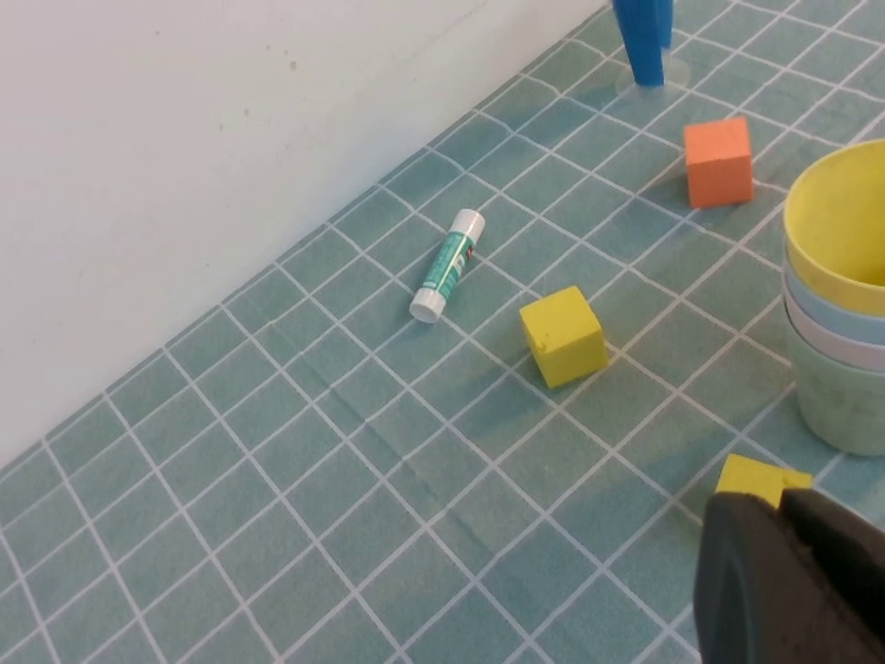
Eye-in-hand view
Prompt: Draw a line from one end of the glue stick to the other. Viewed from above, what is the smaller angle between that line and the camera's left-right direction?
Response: 65°

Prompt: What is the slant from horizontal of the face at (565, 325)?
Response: 3°

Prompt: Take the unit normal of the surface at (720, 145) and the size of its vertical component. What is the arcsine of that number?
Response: 87°

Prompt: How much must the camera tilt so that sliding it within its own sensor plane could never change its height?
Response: 43°

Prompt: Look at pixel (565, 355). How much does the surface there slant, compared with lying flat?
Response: 86°

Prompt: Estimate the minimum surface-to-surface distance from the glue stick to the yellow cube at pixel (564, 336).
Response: 2.8 in

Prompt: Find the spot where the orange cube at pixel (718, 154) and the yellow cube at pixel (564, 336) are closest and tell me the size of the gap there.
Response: 4.3 in

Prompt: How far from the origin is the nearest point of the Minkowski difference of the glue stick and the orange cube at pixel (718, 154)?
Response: 5.0 in

